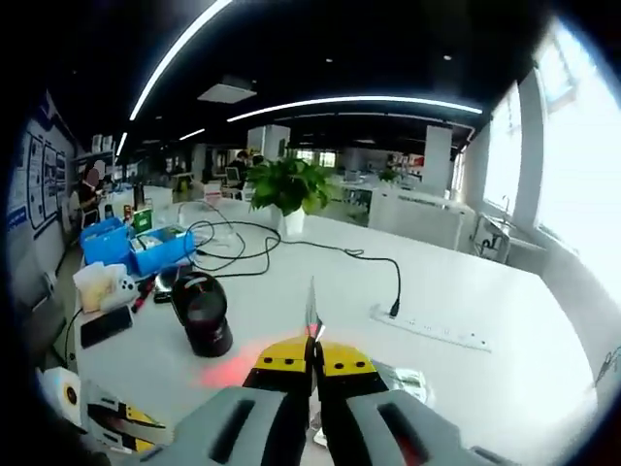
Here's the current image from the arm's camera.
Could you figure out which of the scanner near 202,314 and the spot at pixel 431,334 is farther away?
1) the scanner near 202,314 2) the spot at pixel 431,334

2) the spot at pixel 431,334

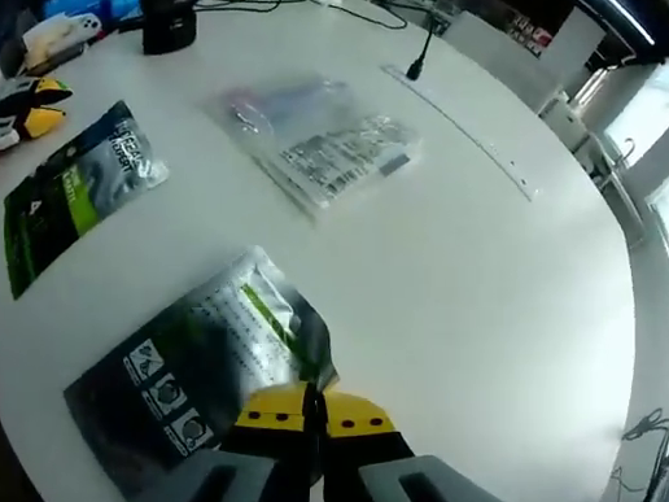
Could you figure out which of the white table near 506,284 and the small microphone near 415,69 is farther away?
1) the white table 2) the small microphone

2) the small microphone

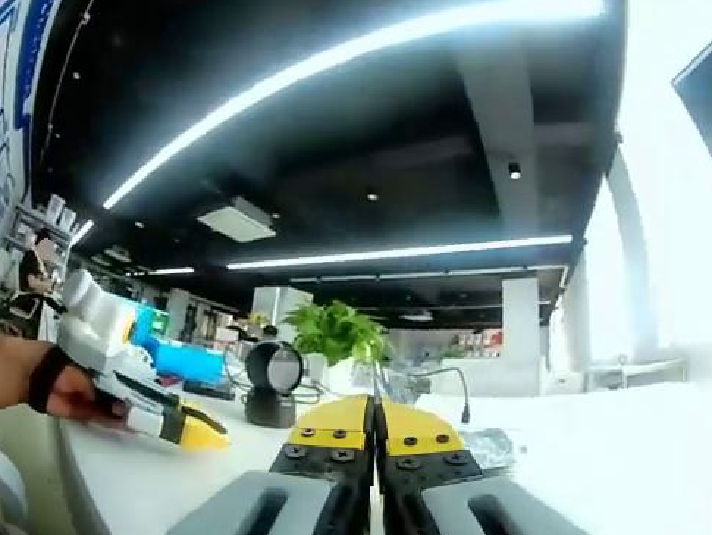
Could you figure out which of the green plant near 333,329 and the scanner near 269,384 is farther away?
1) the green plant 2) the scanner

1) the green plant

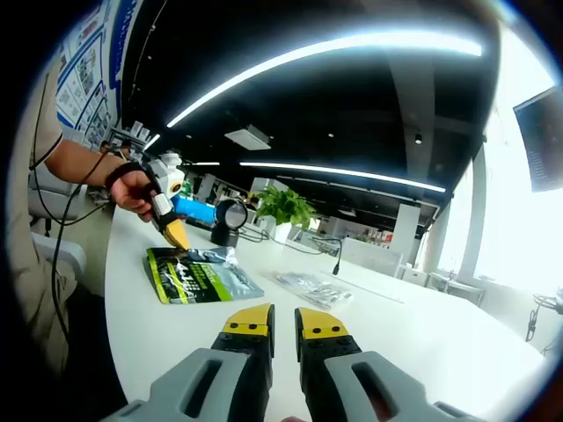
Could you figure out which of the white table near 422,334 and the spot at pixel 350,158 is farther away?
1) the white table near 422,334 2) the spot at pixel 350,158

2) the spot at pixel 350,158

